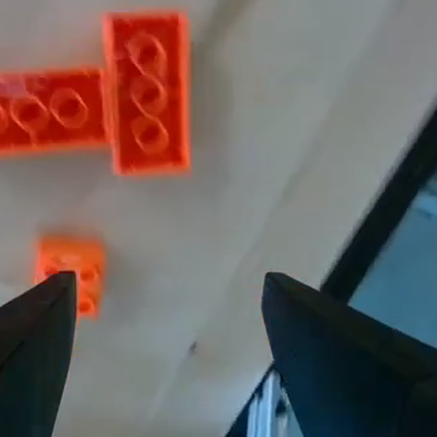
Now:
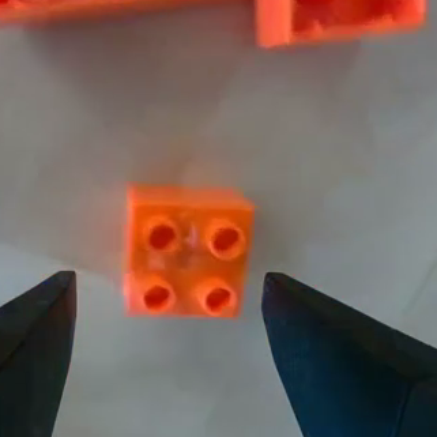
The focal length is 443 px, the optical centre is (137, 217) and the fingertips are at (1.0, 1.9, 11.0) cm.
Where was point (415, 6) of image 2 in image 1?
[185, 162]
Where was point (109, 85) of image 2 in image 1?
[29, 184]
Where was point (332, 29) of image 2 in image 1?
[142, 170]
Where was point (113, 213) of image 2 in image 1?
[28, 253]
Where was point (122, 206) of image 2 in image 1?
[34, 250]
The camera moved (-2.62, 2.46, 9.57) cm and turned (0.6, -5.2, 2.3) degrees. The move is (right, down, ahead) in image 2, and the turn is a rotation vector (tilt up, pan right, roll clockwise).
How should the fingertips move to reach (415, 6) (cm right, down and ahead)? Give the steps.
In image 1: (185, 162)
Lens distortion: small
Corrected for the turn = (185, 162) rotated by (-0.6, 5.2, -2.3) degrees = (224, 163)
Parallax in x = 224 - 415 = -191 px
Pixels from centre = 224 - 137 = 87 px
Depth = (focal length × move right - pixels from centre × move ahead) / parallax = (443 × (-2.62) - 87 × 9.57) / (-191) = (-1160.66 - 832.59) / (-191) = -1993.25 / (-191) = 10.4 cm
Right of the camera ≈ 6.6 cm
Down from the camera ≈ -5.1 cm
Offset = (right, down, depth) - fingertips = (6.6, -5.1, 10.4) - (1.0, 1.9, 11.0) = (5.6, -7.0, -0.6) cm
Would the fingertips close on that exact spot? no
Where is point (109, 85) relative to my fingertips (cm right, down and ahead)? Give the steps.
In image 1: (29, 184)
Lens distortion: small
Corrected for the turn = (29, 184) rotated by (-0.6, 5.2, -2.3) degrees = (70, 193)
Parallax in y = 193 - 85 = 108 px
Pixels from centre = 193 - 217 = -24 px
Depth = (focal length × move down - pixels from centre × move ahead) / parallax = (443 × 2.46 - (-24) × 9.57) / 108 = (1089.78 - (-229.68)) / 108 = 1319.46 / 108 = 12.2 cm
Right of the camera = (x - centre x) × depth / focal length = (109 - 137) × 12.2 / 443 = -0.8 cm
Down from the camera = (y - centre y) × depth / focal length = (85 - 217) × 12.2 / 443 = -3.6 cm
Offset = (right, down, depth) - fingertips = (-0.8, -3.6, 12.2) - (1.0, 1.9, 11.0) = (-1.8, -5.5, 1.2) cm
Would the fingertips close on that exact spot? no
